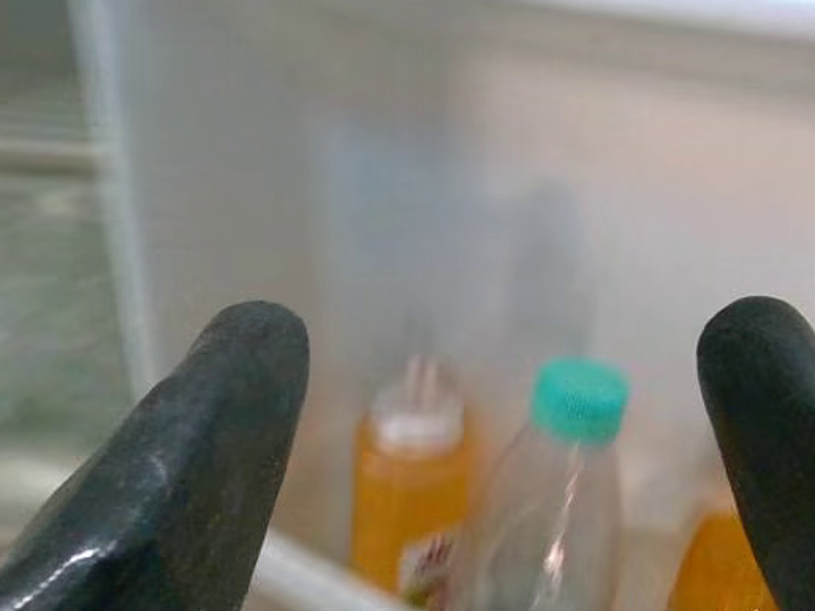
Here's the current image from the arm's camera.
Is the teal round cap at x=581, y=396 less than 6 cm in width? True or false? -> true
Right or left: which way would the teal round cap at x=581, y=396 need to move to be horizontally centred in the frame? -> left
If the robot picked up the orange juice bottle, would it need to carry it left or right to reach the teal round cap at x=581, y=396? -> right
